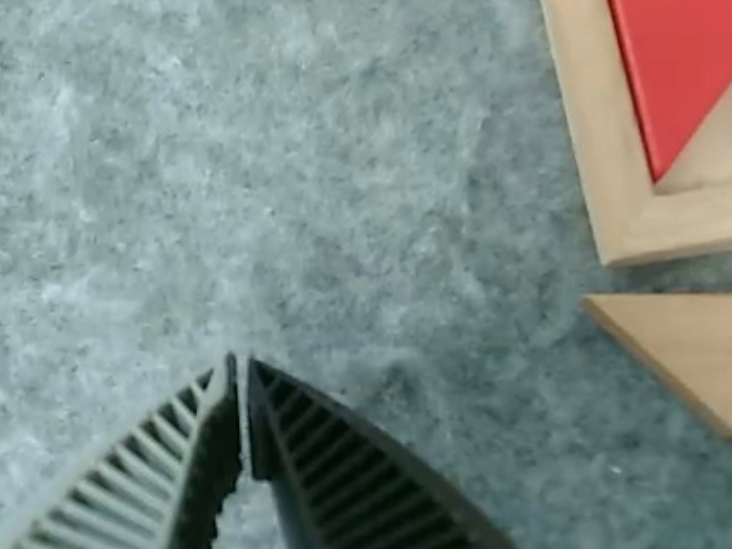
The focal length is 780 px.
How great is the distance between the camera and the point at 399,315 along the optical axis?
0.479 feet

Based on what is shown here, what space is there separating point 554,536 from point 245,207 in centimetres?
8.3

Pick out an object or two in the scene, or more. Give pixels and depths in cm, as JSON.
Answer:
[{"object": "tan triangle", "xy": [722, 356], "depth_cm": 13.5}]

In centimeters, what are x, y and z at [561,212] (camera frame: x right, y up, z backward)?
(3.6, 1.1, -14.7)

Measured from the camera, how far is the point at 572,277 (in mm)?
145

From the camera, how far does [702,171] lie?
5.46 inches

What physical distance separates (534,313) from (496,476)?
0.03 metres

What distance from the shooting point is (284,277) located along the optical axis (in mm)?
147

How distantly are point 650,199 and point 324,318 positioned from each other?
0.201 feet

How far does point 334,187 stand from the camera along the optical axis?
14.9 centimetres

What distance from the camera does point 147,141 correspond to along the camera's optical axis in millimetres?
151

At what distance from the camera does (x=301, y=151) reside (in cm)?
15.0

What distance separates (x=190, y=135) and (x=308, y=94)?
2.5cm

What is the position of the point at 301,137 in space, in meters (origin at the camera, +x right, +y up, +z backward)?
(-0.013, 0.027, -0.150)

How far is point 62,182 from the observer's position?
0.15 meters
